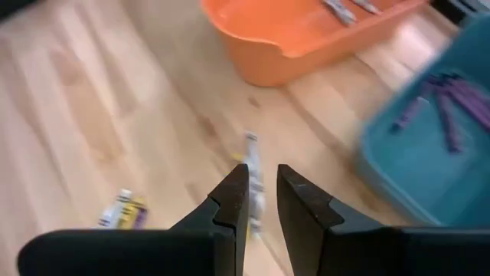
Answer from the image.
**Question:** Does dragging the teal plastic bin at pixel (432, 181) rightward take it away from the middle of the image?
**Answer:** Yes.

**Question:** Is the teal plastic bin at pixel (432, 181) neither right of the centre nor in the exact middle of the photo?
**Answer:** No.

